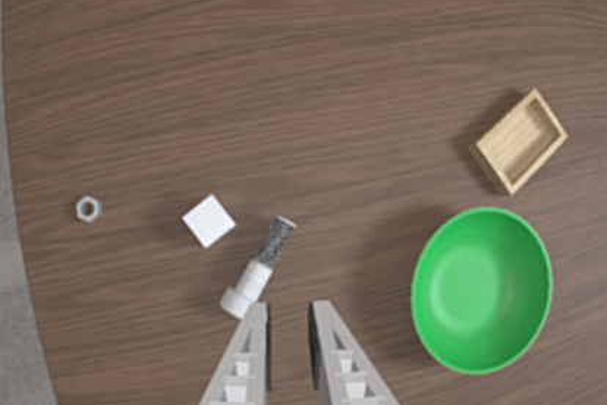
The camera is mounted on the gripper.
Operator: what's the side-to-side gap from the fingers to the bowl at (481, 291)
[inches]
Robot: 7.6 in right
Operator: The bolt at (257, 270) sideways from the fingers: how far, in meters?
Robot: 0.013 m left
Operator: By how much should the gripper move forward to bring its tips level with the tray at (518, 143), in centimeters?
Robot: 30.5 cm
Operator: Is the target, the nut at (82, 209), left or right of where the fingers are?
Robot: left
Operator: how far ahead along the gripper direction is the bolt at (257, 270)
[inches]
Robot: 8.9 in
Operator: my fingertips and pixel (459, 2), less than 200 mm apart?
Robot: no
